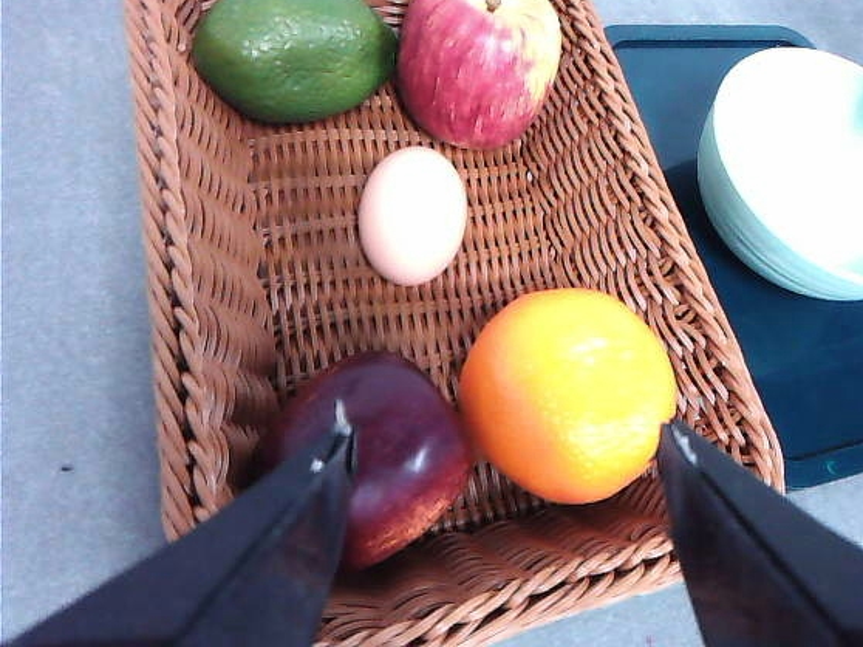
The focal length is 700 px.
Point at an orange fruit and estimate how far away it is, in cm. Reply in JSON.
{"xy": [568, 393], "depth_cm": 23.2}
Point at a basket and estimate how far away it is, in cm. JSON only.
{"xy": [175, 236], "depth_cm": 22.6}
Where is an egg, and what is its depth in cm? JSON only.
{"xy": [413, 214], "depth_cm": 27.2}
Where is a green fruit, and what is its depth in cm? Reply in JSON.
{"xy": [291, 47], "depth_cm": 27.9}
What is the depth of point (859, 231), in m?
0.38
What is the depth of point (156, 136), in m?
0.24
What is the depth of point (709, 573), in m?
0.10
